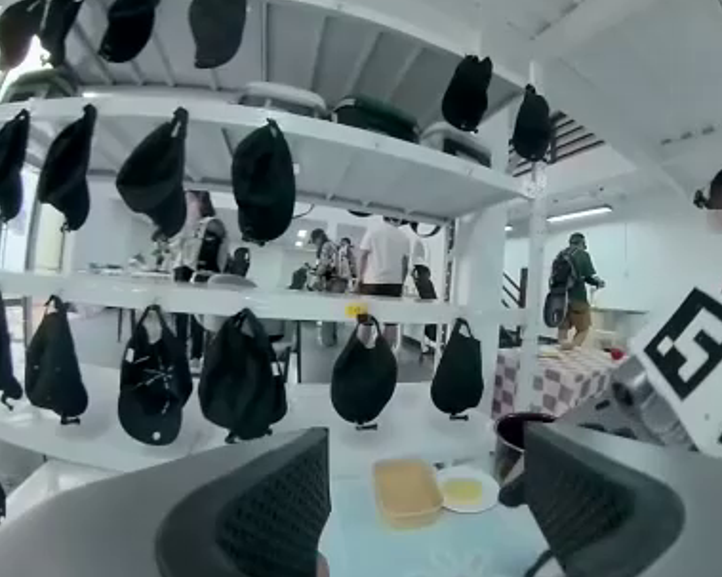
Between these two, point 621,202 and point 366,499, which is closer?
point 366,499

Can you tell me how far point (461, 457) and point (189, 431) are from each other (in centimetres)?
72.5

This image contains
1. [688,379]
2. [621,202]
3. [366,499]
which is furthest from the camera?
[621,202]

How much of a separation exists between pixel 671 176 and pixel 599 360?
10.180 ft

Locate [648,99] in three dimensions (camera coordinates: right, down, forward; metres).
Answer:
(2.365, -1.686, 1.420)

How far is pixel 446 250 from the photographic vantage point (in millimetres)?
1419

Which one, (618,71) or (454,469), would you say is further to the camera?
(618,71)

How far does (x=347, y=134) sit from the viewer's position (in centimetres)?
66.7

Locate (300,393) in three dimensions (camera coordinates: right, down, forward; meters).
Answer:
(-0.245, 0.404, 1.103)

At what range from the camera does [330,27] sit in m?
0.744

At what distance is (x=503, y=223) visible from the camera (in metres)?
1.281

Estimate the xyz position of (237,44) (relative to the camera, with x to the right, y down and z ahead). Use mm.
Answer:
(-327, -577, 570)

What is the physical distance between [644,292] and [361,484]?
455.7cm

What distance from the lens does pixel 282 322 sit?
139.3cm

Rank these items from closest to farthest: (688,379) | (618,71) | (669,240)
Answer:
1. (688,379)
2. (618,71)
3. (669,240)

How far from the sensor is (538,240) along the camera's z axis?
2.692ft

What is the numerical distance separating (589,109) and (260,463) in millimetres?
2906

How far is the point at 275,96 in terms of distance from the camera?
81.3 centimetres

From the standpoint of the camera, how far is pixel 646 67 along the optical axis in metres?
1.141

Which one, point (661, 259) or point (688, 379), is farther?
point (661, 259)

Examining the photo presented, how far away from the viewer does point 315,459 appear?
0.289ft

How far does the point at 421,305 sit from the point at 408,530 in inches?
19.38

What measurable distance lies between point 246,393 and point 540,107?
3.792 feet
